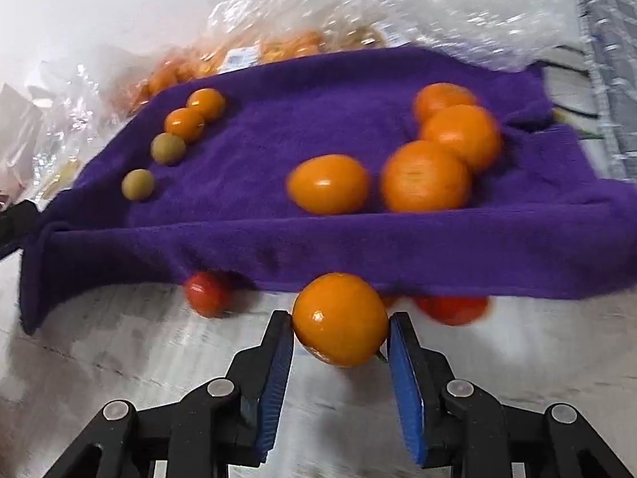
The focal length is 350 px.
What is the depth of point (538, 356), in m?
0.12
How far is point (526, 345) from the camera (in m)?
0.12
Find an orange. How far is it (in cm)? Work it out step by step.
Pixel: (338, 313)
Edges: (300, 292), (380, 345)
Size in pixels = sqrt((380 - 300)^2 + (345 - 292)^2) = 96 px
True size ≈ 3.2 cm
Distance = focal length * true size / size in pixels = 350 * 3.2 / 96 = 11.7 cm
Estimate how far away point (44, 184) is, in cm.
29.5
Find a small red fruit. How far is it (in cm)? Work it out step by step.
Pixel: (208, 293)
Edges: (193, 274), (222, 314)
Size in pixels = sqrt((222 - 193)^2 + (314 - 274)^2) = 49 px
True size ≈ 2.2 cm
Distance = focal length * true size / size in pixels = 350 * 2.2 / 49 = 15.7 cm
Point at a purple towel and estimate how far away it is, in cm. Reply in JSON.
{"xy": [544, 228], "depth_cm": 12.0}
